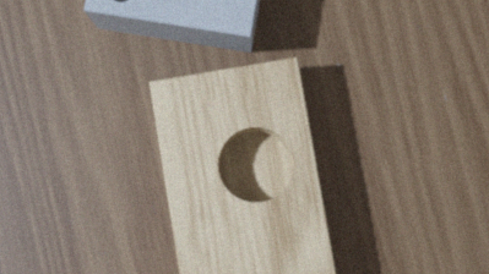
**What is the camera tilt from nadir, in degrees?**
6

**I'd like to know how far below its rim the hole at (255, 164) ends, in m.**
0.017

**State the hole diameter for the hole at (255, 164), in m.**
0.031

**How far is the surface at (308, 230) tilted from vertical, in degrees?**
90

